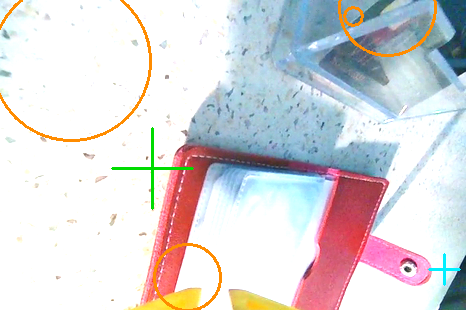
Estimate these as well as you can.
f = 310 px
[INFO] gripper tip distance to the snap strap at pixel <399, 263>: 17.0cm
